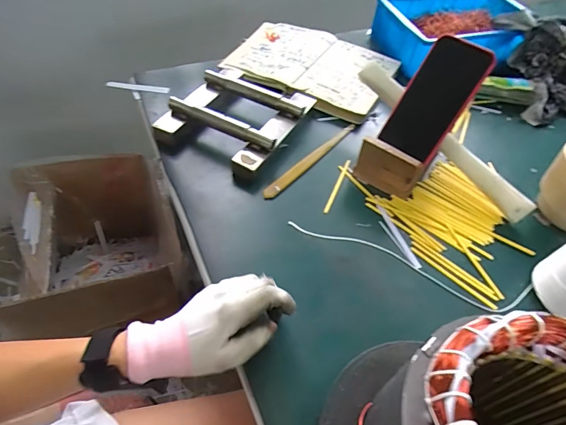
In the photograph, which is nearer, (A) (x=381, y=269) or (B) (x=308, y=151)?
(A) (x=381, y=269)

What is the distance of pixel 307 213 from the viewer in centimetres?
48.7

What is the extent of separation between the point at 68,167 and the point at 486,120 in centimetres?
90.5

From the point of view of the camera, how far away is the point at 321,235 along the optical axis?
0.468 m

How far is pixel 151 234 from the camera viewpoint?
1119mm

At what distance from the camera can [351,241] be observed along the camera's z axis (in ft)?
1.527

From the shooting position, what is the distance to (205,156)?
0.547 metres

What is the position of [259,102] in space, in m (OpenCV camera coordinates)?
(-0.036, -0.171, 0.581)

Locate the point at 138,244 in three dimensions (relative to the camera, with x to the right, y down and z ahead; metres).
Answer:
(-0.424, 0.095, 1.079)

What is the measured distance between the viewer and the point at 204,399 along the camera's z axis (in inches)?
21.00

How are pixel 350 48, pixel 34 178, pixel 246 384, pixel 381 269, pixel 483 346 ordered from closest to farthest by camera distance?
pixel 483 346 → pixel 246 384 → pixel 381 269 → pixel 350 48 → pixel 34 178

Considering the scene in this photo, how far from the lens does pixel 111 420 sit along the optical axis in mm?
464

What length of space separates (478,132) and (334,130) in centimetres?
24.7

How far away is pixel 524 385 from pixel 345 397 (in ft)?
0.466

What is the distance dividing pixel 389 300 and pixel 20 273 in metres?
1.138

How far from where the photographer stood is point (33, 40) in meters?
0.781

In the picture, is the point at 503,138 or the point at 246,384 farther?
the point at 503,138

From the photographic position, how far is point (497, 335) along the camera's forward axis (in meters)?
0.222

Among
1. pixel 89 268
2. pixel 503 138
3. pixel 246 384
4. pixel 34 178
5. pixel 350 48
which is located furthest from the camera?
pixel 89 268

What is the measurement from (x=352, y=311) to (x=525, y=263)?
0.229 m

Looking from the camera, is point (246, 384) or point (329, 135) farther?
point (329, 135)

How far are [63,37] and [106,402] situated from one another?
0.688m

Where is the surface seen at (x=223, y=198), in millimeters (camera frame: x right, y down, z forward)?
(-79, -19, 495)
